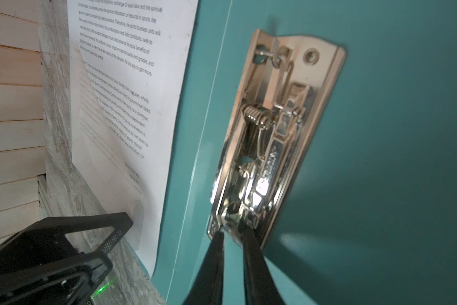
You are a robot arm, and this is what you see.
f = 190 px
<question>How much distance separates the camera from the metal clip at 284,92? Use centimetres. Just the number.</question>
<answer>7.7</answer>
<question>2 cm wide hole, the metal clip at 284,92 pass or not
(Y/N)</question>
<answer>N</answer>
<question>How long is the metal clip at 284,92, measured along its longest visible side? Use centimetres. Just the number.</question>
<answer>8.2</answer>
